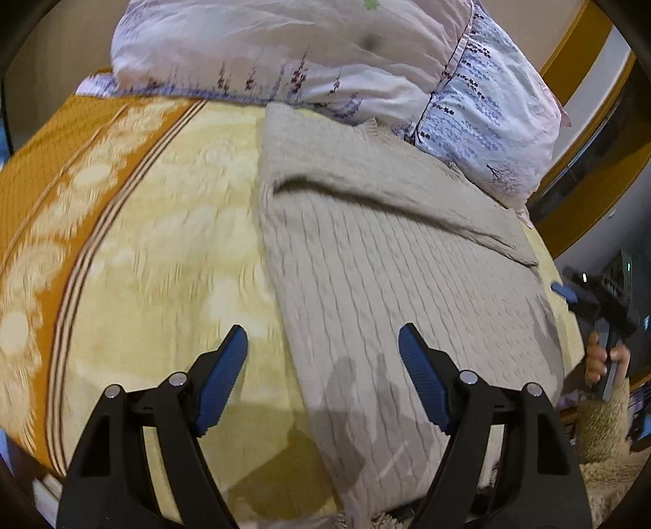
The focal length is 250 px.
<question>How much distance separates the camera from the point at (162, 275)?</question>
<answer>127 mm</answer>
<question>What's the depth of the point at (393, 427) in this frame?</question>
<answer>126 mm</answer>
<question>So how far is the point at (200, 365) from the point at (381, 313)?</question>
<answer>125 mm</answer>
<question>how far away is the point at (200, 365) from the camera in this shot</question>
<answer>76 mm</answer>
